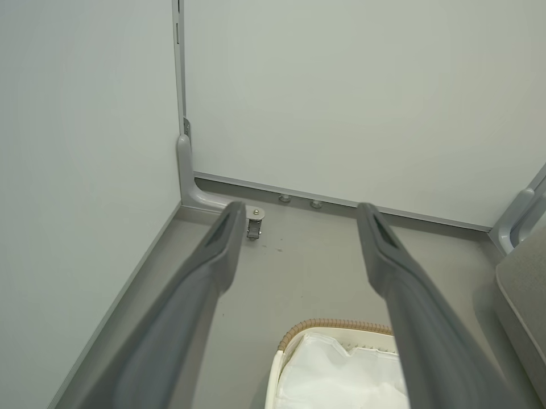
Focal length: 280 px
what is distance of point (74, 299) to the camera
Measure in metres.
Close to 0.375 metres.
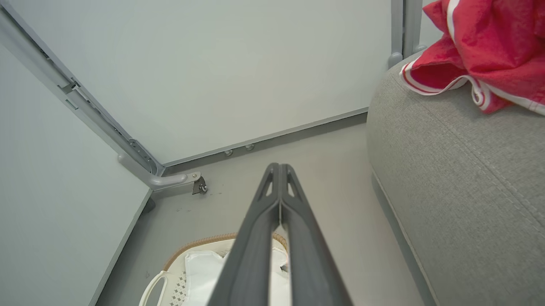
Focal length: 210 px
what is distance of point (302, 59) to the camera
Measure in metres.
Close to 0.611 metres.
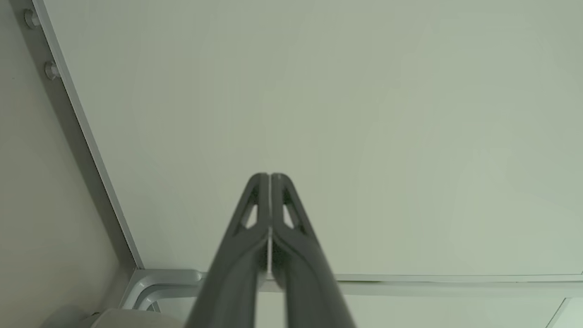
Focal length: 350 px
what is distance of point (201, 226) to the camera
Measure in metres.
Close to 0.803 metres.
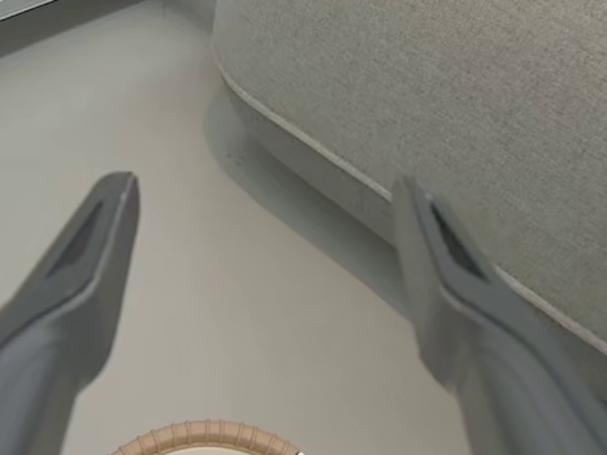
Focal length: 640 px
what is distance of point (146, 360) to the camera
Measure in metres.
Close to 0.469 metres.
